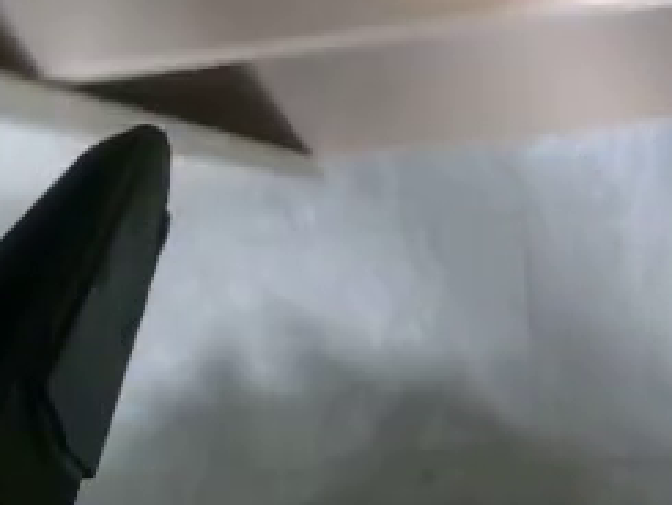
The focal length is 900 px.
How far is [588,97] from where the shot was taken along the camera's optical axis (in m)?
0.550

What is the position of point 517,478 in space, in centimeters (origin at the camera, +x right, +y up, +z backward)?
(14.0, -17.3, -69.4)

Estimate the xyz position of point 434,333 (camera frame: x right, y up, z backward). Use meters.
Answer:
(0.079, -0.062, -0.709)

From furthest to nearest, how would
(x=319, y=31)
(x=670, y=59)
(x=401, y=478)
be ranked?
(x=401, y=478)
(x=670, y=59)
(x=319, y=31)

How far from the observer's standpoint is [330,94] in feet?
2.031

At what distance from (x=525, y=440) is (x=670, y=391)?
4.57 inches

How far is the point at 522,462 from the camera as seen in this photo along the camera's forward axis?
69.1 centimetres

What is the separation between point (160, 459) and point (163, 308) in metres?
0.127

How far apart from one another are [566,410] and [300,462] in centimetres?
22.1

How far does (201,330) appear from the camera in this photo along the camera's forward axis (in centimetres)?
77.3

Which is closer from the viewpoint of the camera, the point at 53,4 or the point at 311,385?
the point at 53,4

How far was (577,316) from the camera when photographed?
0.672 metres

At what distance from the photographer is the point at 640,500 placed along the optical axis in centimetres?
66.3

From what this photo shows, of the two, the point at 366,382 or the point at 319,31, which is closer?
the point at 319,31

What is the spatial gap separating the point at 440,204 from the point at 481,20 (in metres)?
0.405

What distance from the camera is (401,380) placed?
2.364 feet

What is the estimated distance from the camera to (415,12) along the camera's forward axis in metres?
0.303

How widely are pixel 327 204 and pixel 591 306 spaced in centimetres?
22.2

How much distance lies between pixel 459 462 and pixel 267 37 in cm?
47.1

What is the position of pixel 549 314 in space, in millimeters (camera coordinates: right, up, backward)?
(164, -47, -678)

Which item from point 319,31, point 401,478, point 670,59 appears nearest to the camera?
point 319,31

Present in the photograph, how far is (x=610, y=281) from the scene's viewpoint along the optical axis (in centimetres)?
66.2

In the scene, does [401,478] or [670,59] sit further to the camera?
[401,478]
